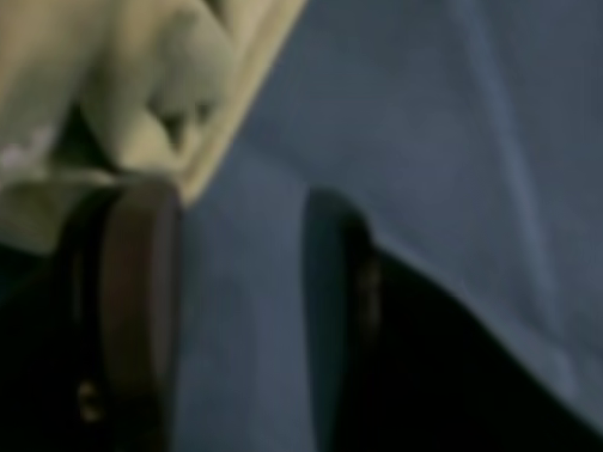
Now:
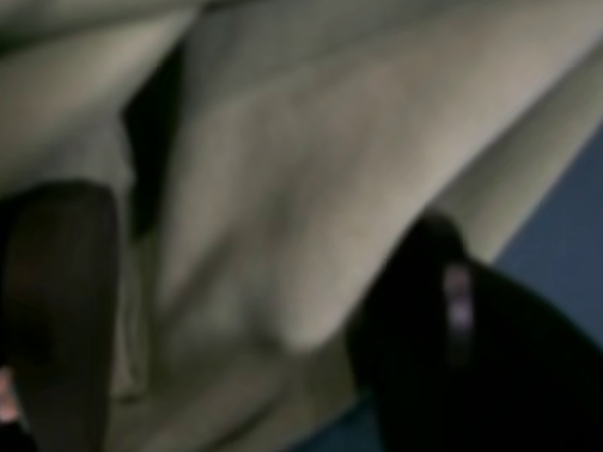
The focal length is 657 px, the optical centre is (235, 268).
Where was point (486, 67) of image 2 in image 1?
out of view
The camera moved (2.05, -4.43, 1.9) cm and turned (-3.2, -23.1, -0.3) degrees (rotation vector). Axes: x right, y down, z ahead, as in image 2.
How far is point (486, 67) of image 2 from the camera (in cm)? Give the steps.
In image 1: out of view, so can't triangulate
Estimated depth ≈ 8.8 cm
